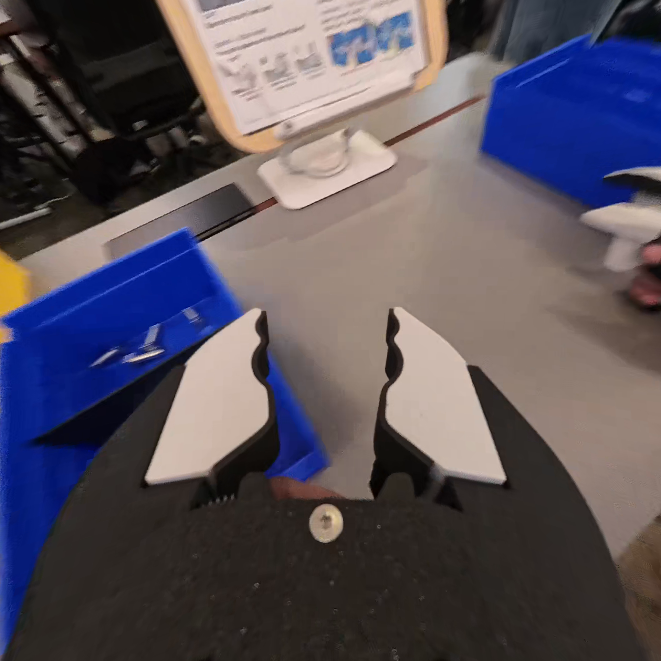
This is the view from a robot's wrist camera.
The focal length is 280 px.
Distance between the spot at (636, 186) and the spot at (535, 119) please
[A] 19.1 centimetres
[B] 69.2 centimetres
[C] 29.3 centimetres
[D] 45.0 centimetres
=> [A] 19.1 centimetres
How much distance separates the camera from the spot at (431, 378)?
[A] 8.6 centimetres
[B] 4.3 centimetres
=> [A] 8.6 centimetres
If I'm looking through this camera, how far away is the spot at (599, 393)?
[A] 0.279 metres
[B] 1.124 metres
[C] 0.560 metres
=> [A] 0.279 metres
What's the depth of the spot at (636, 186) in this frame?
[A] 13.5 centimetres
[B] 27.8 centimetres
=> [B] 27.8 centimetres
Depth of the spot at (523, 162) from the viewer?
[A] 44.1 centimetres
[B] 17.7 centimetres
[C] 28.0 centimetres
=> [A] 44.1 centimetres
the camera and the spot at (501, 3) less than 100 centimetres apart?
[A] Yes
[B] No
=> [B] No
